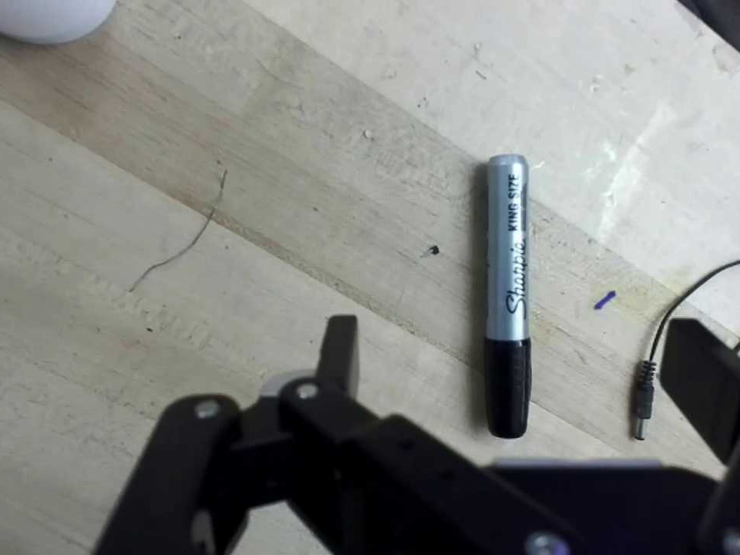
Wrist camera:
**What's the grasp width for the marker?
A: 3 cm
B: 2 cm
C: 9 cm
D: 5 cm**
B

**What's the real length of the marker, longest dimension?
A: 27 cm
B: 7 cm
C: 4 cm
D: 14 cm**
D

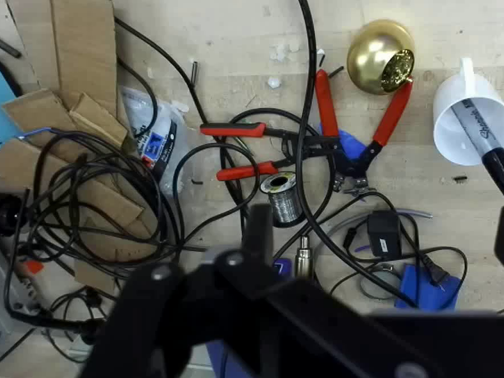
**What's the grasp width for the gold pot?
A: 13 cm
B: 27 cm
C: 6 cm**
C

